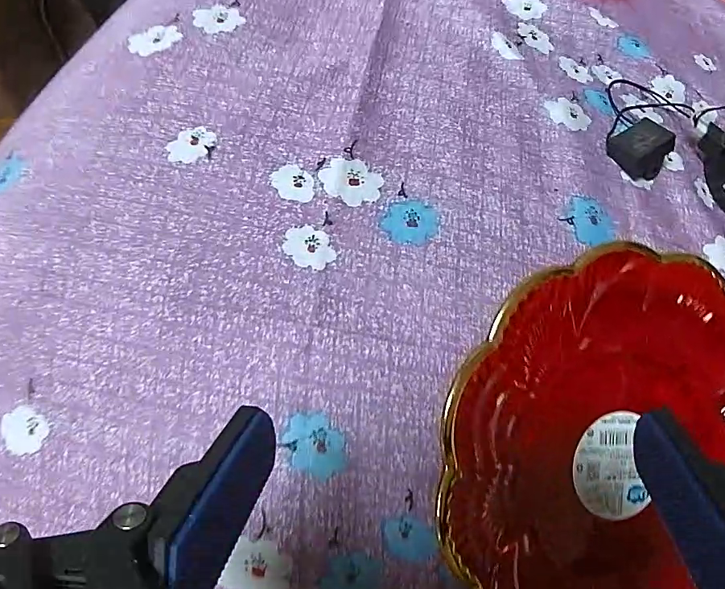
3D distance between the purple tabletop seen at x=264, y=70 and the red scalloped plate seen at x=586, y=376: 19.5 cm
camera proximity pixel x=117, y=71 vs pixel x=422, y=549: pixel x=422, y=549
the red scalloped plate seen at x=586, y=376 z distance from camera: 17.0 cm
